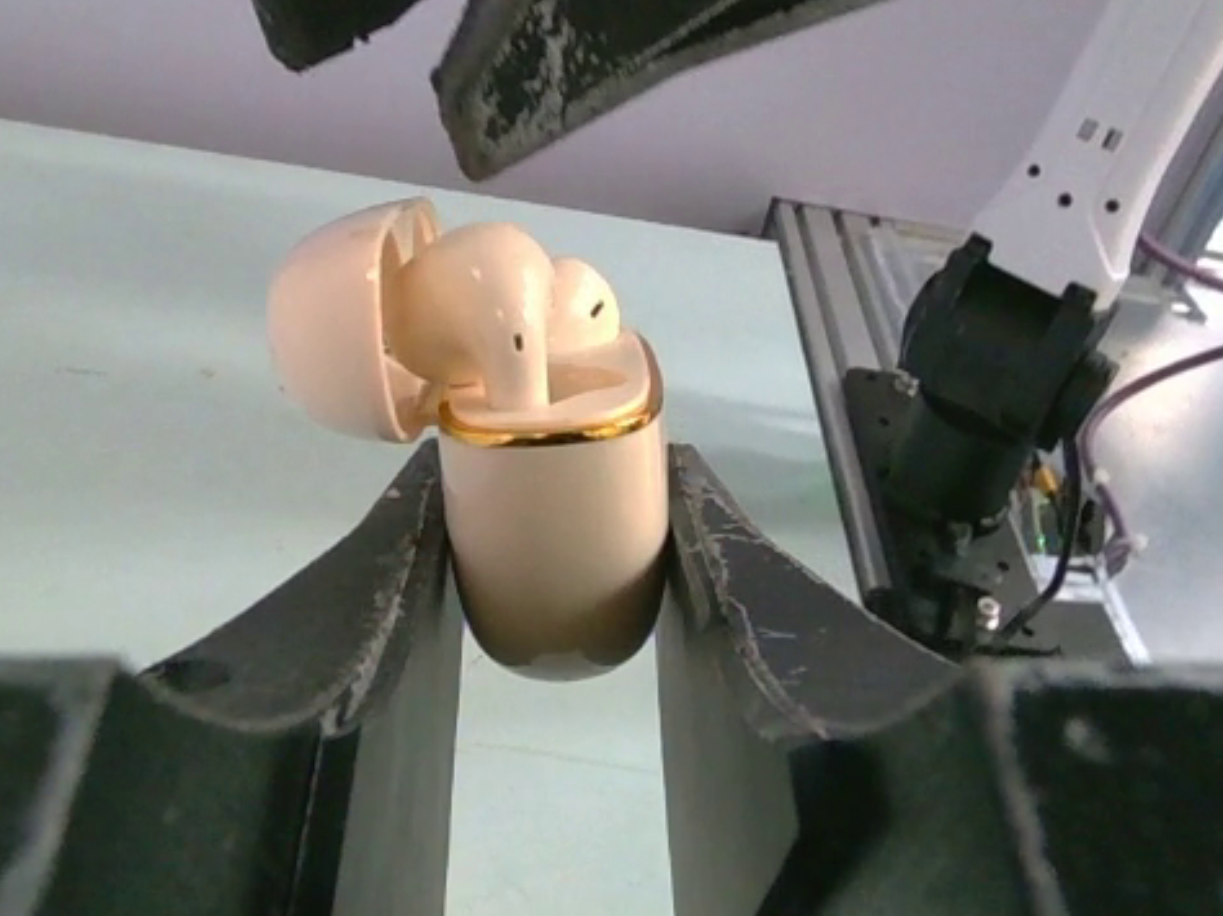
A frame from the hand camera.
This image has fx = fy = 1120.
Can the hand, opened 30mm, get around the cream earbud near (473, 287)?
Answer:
yes
